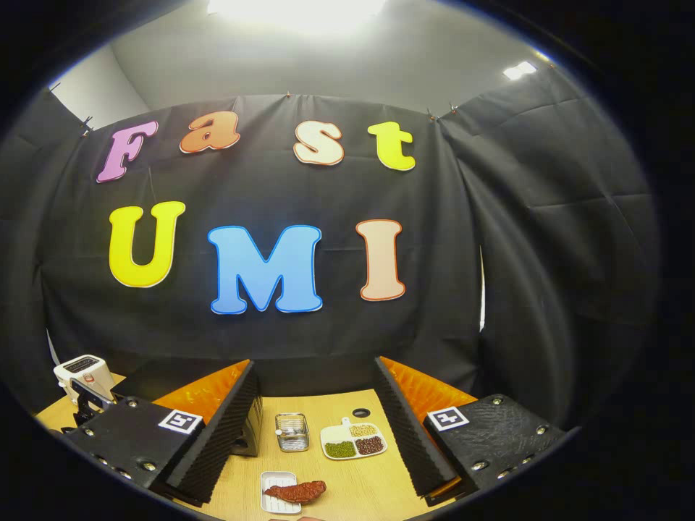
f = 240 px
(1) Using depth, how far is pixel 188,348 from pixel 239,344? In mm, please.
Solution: 177 millimeters.
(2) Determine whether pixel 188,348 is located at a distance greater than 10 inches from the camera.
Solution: Yes.
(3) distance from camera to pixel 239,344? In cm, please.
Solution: 60.7 centimeters.
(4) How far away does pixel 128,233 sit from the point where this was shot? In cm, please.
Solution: 49.9 centimeters.
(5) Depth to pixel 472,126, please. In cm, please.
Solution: 75.8 centimeters.
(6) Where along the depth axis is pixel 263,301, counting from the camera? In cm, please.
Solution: 64.5 centimeters.
